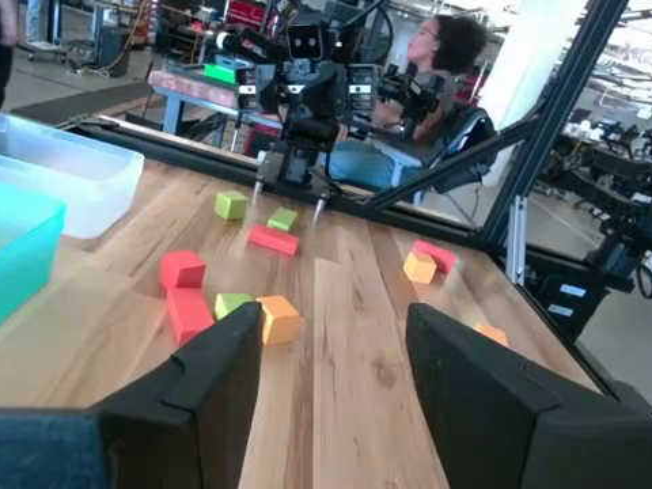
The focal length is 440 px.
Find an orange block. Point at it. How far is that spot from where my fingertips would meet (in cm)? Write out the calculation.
Where the fingertips would meet: pixel (342, 325), depth ≈ 11.0 cm
Orange block: pixel (281, 326), depth ≈ 37.3 cm
Forward = object depth - fingertip depth = 37.3 - 11.0 = 26.3 cm
Right of the fingertips ≈ -2.7 cm
Down from the fingertips ≈ 4.7 cm
Distance = sqrt(forward^2 + right^2 + down^2) = sqrt(26.3^2 + (-2.7)^2 + 4.7^2) = 26.9 cm
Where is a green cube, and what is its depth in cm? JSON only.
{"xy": [231, 204], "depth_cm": 57.8}
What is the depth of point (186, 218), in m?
0.56
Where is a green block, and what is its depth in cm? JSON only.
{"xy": [281, 219], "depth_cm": 61.1}
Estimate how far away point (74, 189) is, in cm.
41.1
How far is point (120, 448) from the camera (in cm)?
3.6
